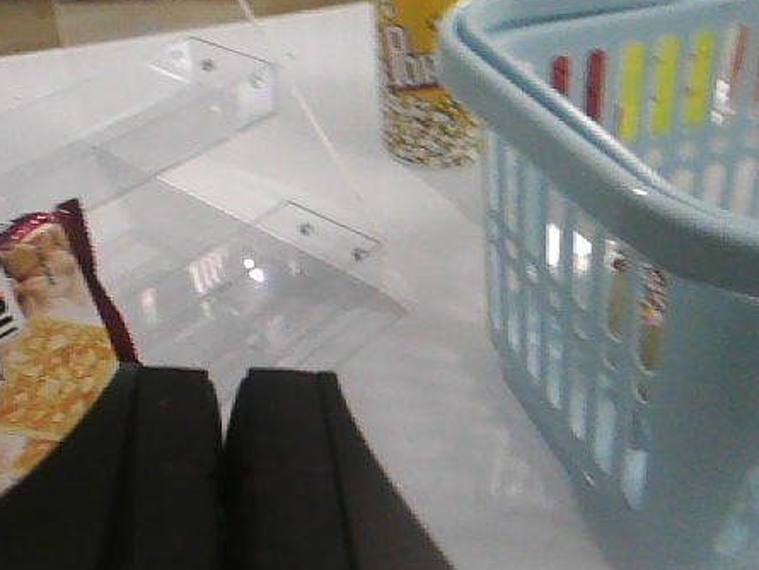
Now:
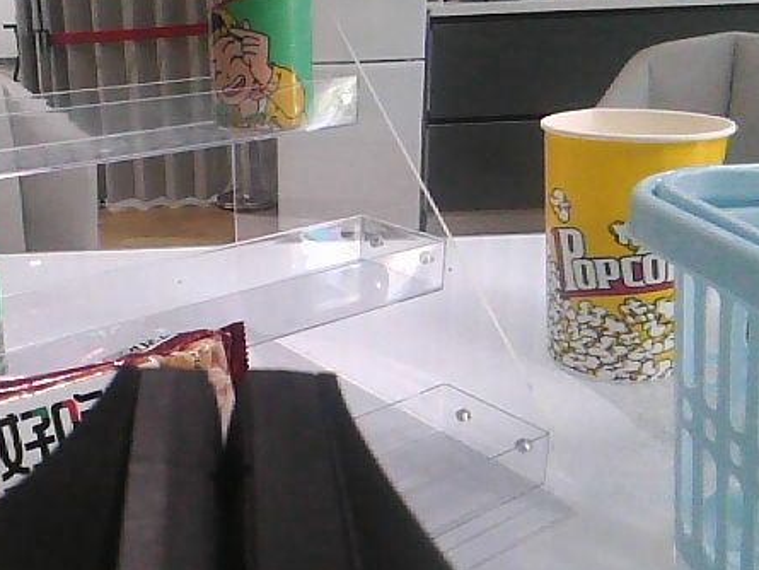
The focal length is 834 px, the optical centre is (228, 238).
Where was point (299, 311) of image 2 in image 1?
[138, 166]
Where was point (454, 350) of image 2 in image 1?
[298, 153]
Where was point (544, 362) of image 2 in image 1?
[379, 154]
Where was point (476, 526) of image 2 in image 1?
[321, 336]
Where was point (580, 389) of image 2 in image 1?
[411, 182]
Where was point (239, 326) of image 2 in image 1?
[76, 203]
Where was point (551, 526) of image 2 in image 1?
[385, 326]
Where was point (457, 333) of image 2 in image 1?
[301, 134]
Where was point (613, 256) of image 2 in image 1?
[434, 51]
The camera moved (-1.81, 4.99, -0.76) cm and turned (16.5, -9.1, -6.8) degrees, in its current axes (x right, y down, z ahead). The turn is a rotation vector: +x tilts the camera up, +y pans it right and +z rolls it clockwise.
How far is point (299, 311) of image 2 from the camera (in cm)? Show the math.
Match in image 1: (138, 166)
Lens distortion: small
Without the rotation = (138, 166) rotated by (-16.5, 9.1, 6.8) degrees = (266, 406)
Disparity in y = 406 - 311 = 95 px
Pixels from centre = 406 - 238 = 168 px
Depth = (focal length * move down - pixels from centre * move ahead) / disparity = (834 * 4.99 - 168 * (-0.76)) / 95 = (4161.66 - (-127.68)) / 95 = 4289.34 / 95 = 45.2 cm
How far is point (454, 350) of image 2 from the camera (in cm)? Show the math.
Match in image 1: (298, 153)
Lens distortion: small
Without the rotation = (298, 153) rotated by (-16.5, 9.1, 6.8) degrees = (432, 414)
Disparity in y = 414 - 350 = 64 px
Pixels from centre = 414 - 238 = 176 px
Depth = (focal length * move down - pixels from centre * move ahead) / disparity = (834 * 4.99 - 176 * (-0.76)) / 64 = (4161.66 - (-133.76)) / 64 = 4295.42 / 64 = 67.1 cm
